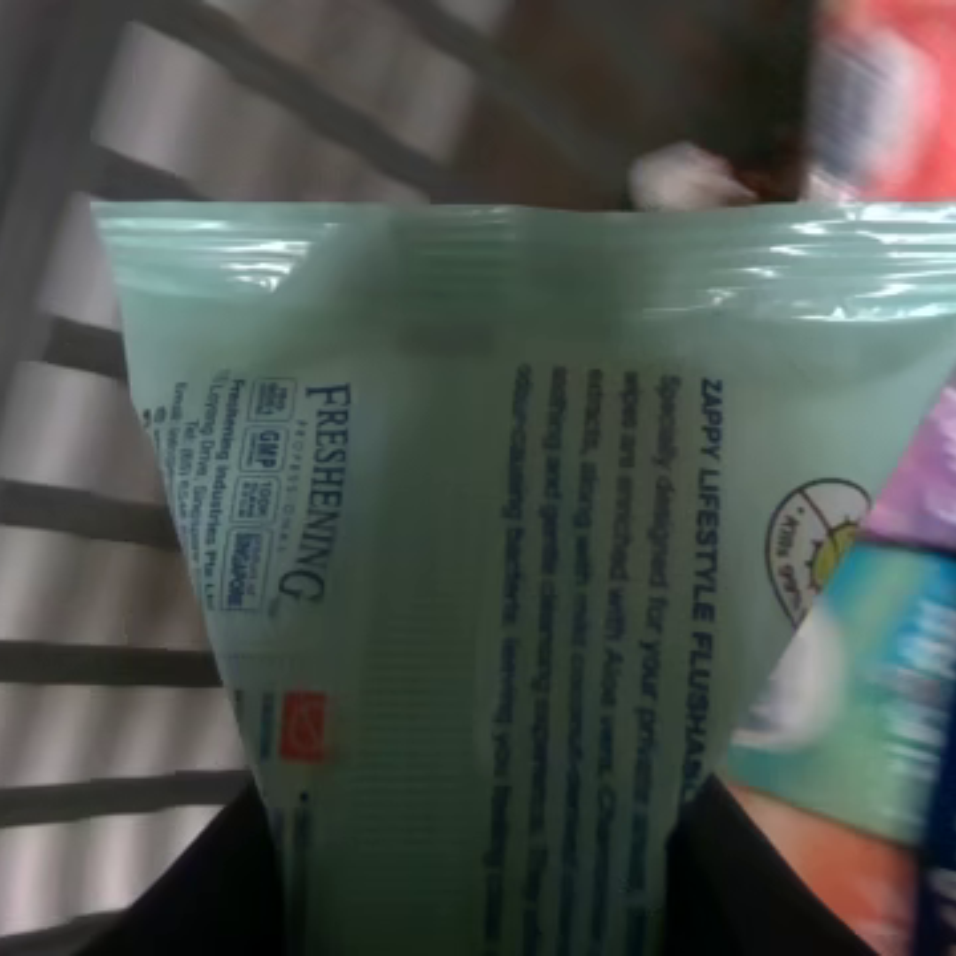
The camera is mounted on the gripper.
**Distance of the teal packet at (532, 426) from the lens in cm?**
6.6

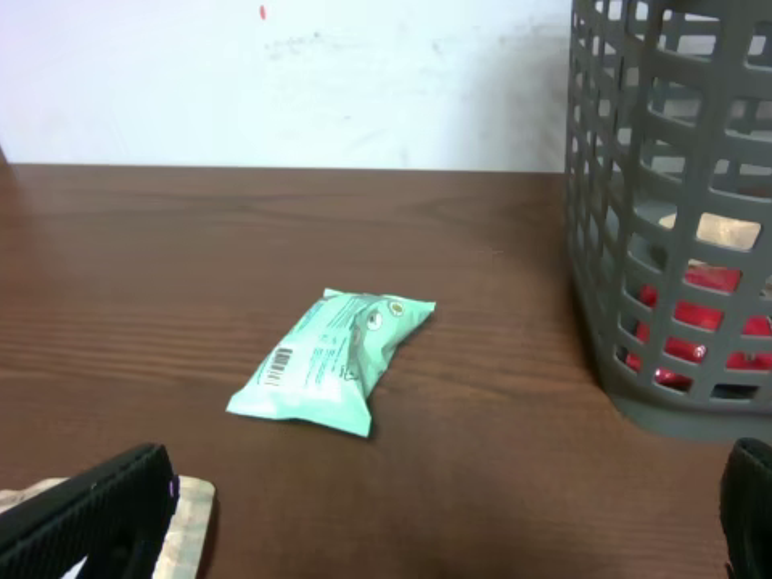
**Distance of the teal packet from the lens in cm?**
29.1

